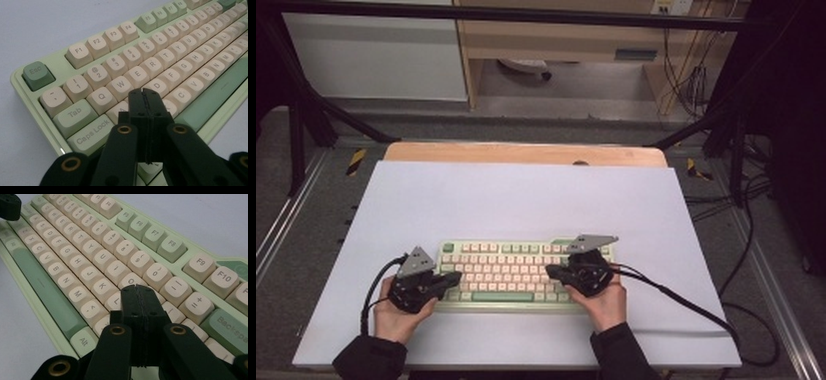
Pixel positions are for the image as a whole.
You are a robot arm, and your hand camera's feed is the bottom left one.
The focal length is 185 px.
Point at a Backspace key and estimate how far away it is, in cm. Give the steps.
Position in the image: (238, 333)
Opposite edges: (226, 349), (244, 325)
Span in pixels = √((244 - 226)² + (349 - 325)²) = 30 px
Actual span ≈ 1.8 cm
Distance from the camera = focal length × actual span / span in pixels = 185 × 1.8 / 30 = 11.1 cm
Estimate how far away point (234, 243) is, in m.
0.19
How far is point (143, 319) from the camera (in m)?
0.07
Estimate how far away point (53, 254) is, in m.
0.18
